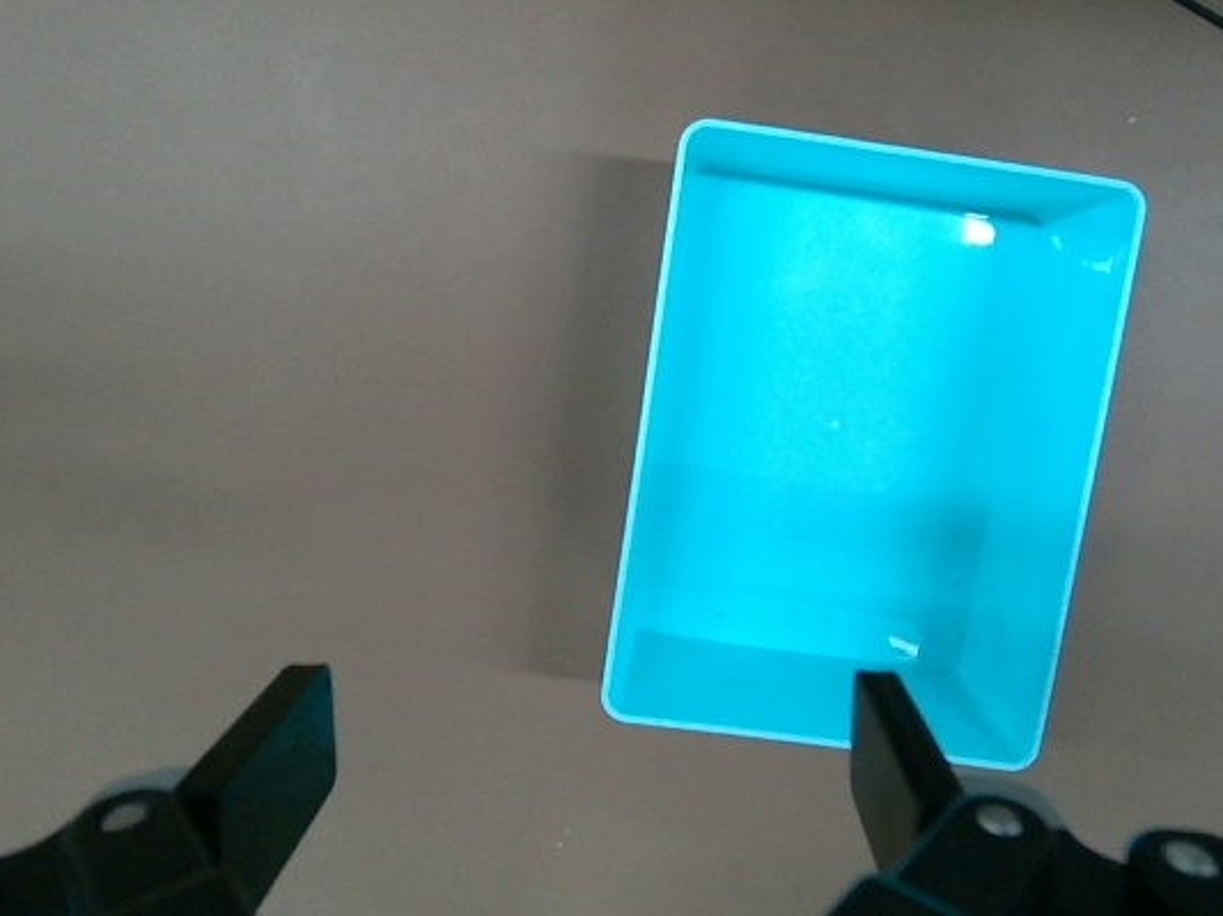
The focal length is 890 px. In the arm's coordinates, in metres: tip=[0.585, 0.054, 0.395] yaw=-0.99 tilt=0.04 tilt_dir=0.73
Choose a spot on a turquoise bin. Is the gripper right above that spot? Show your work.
Turquoise bin: pixel (891, 320)
Spot straight below the gripper: (640, 416)
Gap right in the image ~ 0.157 m
Gap up in the image ~ 0.059 m
Image right, in the arm's axes = (cos(yaw), sin(yaw)) = (cos(-0.99), sin(-0.99)) = (0.549, -0.836)
Image up, in the arm's axes = (-sin(yaw), cos(yaw)) = (0.836, 0.549)
Move = gap right * image right + gap up * image up = 0.157 * (0.549, -0.836) + 0.059 * (0.836, 0.549) = (0.136, -0.099) m
New position = tip + move = (0.585, 0.054) + (0.136, -0.099) = (0.721, -0.045) m
Length of the move = sqrt(0.136**2 + (-0.099)**2) = 0.168 m
Lined up (within 0.02 m)? 0.168 >= 0.02, so no
